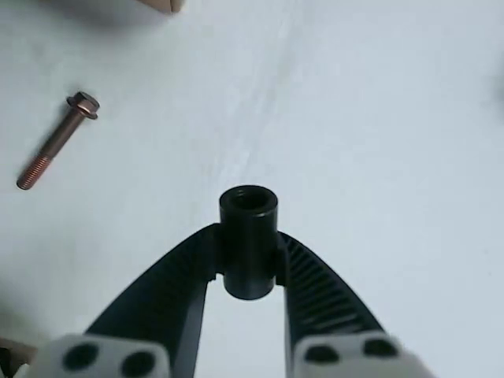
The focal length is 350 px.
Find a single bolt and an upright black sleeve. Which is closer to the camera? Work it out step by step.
Single bolt: at (57, 142), depth ≈ 22.1 cm
Upright black sleeve: at (248, 224), depth ≈ 11.3 cm
Comparison: 11.3 < 22.1
Answer: upright black sleeve
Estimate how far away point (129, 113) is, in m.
0.23
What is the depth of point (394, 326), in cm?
30.1
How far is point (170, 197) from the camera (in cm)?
24.8
